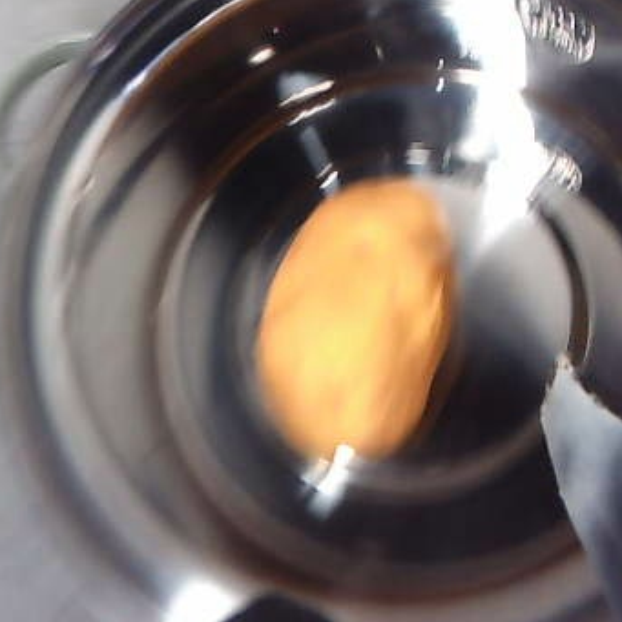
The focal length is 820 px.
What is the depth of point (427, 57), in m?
0.312
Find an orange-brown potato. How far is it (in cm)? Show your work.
Position in the image: (356, 321)
Endpoints: (322, 460), (391, 180)
Size in pixels = √((391 − 322)² + (460 − 180)²) = 288 px
Real size ≈ 9.4 cm
Distance from the camera = focal length × real size / size in pixels = 820 × 9.4 / 288 = 26.8 cm
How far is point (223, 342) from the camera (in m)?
0.332
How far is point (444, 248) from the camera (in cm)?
26.1
